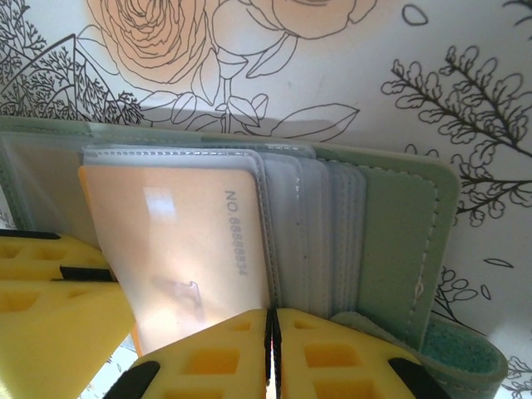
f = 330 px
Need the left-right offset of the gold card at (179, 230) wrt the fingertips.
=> Maybe 2.5 cm to the left.
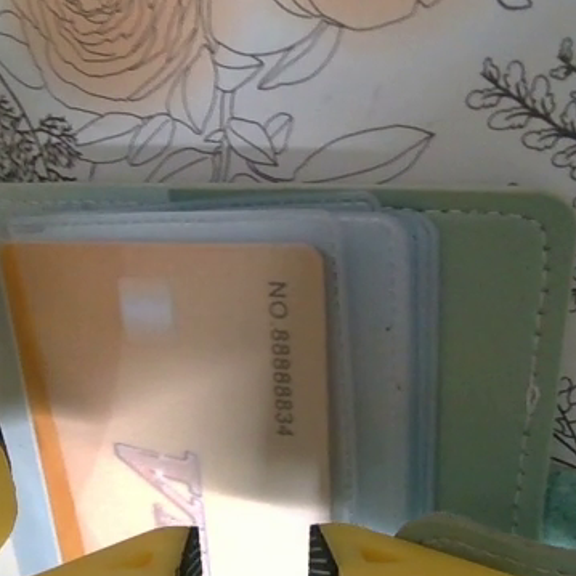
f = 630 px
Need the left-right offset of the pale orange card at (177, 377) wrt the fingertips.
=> Maybe 1.2 cm to the left.
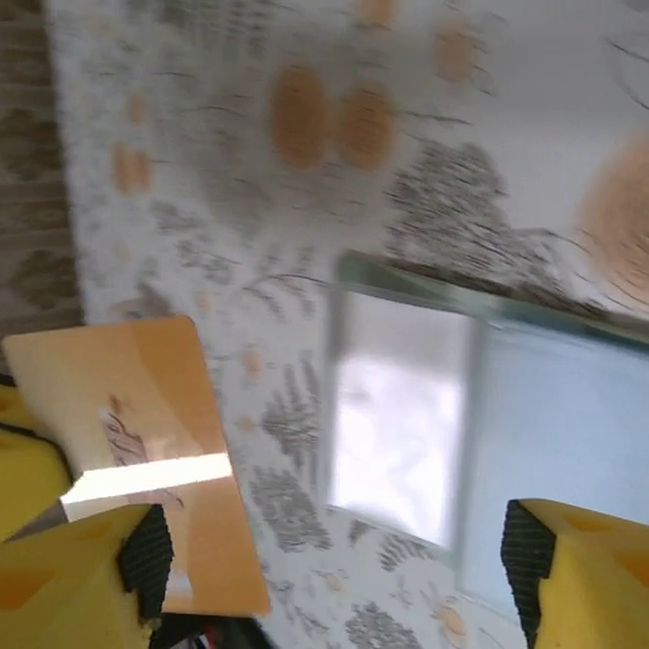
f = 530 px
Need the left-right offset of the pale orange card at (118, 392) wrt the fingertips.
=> Maybe 5.1 cm to the left.
